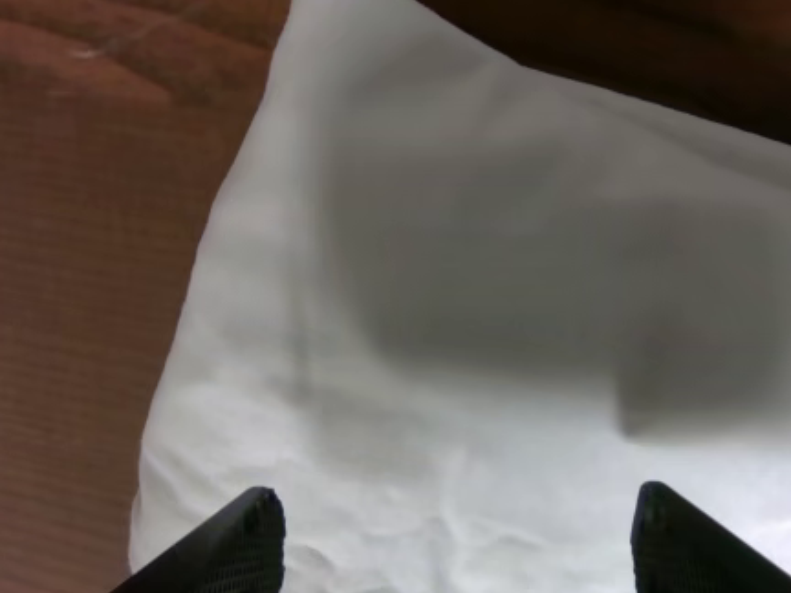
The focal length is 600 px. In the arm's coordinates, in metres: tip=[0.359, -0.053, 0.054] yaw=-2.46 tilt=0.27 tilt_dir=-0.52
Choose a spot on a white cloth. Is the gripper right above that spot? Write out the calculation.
White cloth: pixel (550, 304)
Where the gripper would land: (460, 407)
Gap right in the picture ~ 0.019 m
Gap up in the picture ~ 0.025 m
Picture right, in the arm's axes = (cos(yaw), sin(yaw)) = (cos(-2.46), sin(-2.46)) = (-0.777, -0.630)
Picture up, in the arm's axes = (-sin(yaw), cos(yaw)) = (0.630, -0.777)
Move = gap right * picture right + gap up * picture up = 0.019 * (-0.777, -0.630) + 0.025 * (0.630, -0.777) = (0.001, -0.031) m
Target = tip + move = (0.359, -0.053) + (0.001, -0.031) = (0.360, -0.084) m
Distance to move = sqrt(0.001**2 + (-0.031)**2) = 0.031 m
Lined up (within 0.02 m)? 0.031 >= 0.02, so no
